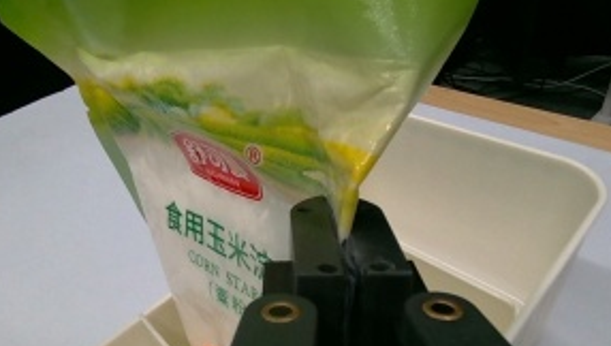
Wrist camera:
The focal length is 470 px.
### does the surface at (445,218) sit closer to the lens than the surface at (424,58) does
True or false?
False

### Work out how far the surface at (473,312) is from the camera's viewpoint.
2.7 inches

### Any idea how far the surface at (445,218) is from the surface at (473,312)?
8.6 inches

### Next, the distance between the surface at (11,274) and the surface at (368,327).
13.4 inches

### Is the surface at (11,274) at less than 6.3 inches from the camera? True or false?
False

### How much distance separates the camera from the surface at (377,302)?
3.1 inches

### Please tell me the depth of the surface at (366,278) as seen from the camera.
3.0 inches

